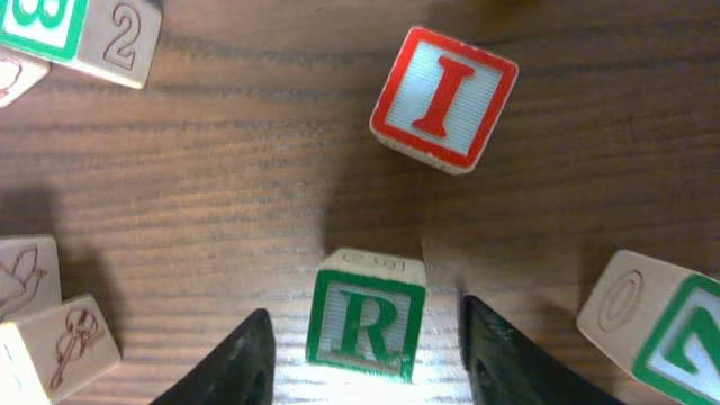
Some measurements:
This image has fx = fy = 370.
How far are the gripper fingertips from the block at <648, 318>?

Around 7.3 cm.

